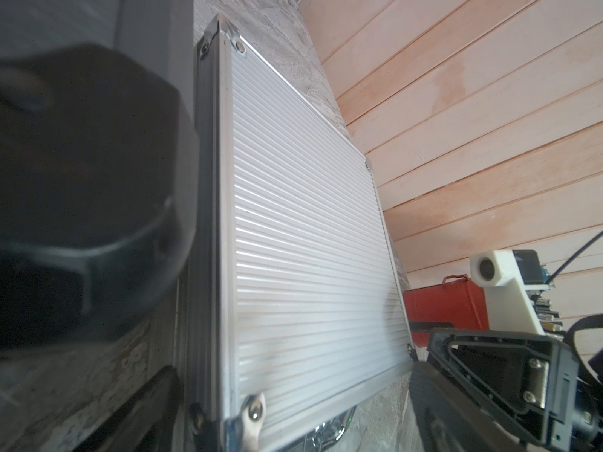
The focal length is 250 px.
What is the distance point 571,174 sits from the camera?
15.72 inches

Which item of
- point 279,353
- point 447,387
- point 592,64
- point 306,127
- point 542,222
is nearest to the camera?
point 447,387

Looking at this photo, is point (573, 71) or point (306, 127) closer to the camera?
point (306, 127)

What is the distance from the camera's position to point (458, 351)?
0.611 ft

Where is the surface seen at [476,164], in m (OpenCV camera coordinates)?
(0.303, -0.100, 0.450)

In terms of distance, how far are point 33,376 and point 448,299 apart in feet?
1.45

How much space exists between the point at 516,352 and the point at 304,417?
0.16m

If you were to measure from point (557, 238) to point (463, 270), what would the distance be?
143mm

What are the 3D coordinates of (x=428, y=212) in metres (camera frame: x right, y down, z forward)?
(0.248, -0.025, 0.503)

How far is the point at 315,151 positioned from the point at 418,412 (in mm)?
154

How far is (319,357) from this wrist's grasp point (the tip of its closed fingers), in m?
0.03

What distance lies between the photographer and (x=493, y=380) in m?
0.17

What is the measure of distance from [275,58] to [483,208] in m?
0.42

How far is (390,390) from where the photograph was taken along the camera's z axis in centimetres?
29.7

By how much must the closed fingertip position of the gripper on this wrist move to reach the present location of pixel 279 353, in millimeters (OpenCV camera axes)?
(-7, -1, 13)

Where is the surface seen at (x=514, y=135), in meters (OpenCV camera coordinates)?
(0.342, -0.136, 0.417)

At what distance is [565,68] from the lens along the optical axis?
375 millimetres

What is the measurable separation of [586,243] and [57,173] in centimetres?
61.3

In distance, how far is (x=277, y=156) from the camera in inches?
5.85

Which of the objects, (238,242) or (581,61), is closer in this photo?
(238,242)

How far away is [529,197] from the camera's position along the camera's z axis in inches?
16.88

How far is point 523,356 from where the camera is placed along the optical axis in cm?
17.0

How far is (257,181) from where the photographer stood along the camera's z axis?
130mm

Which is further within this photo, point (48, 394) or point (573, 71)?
point (573, 71)

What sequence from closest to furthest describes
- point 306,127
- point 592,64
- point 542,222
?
point 306,127
point 592,64
point 542,222

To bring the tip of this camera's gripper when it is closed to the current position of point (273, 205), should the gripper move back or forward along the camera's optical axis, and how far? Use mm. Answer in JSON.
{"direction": "forward", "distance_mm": 39}

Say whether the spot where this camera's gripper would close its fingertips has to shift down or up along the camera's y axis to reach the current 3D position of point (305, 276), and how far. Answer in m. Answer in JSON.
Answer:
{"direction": "up", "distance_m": 0.027}
